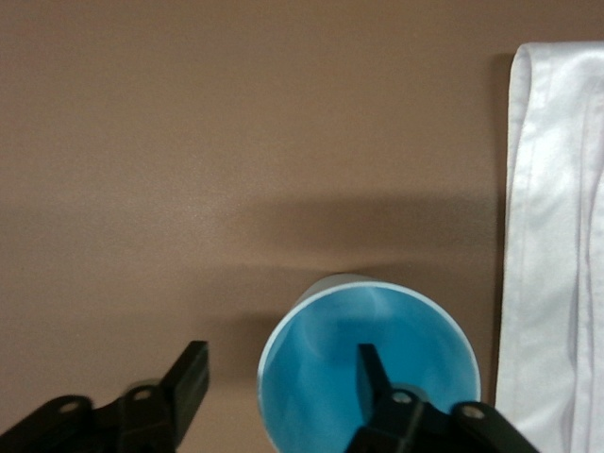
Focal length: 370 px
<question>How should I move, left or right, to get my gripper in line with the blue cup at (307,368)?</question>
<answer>right</answer>
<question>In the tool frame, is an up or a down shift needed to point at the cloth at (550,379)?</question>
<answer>down</answer>
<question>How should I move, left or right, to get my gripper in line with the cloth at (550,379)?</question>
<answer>right</answer>
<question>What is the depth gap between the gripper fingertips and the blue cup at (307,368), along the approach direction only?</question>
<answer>around 2.8 cm</answer>
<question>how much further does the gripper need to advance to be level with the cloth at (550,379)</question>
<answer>around 3.8 cm</answer>
